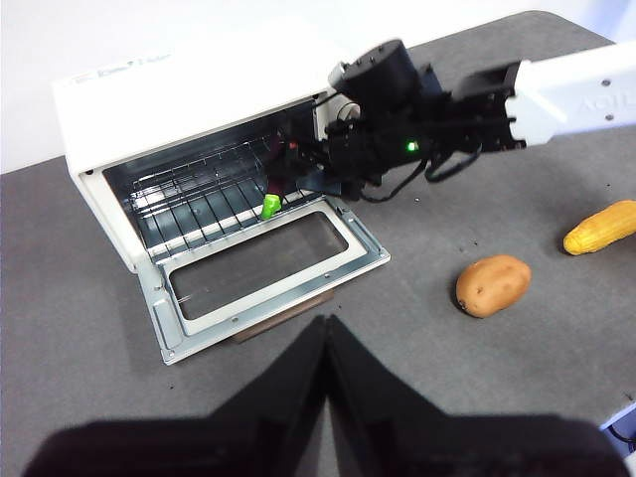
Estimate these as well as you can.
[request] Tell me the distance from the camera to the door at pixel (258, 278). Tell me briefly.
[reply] 61.1 cm.
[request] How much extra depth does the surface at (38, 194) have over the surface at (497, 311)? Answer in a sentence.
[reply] It's 19.3 cm deeper.
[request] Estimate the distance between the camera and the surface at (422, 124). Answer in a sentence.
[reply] That's 43.9 cm.
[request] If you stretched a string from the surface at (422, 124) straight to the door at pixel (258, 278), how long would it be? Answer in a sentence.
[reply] It's about 30.2 cm.
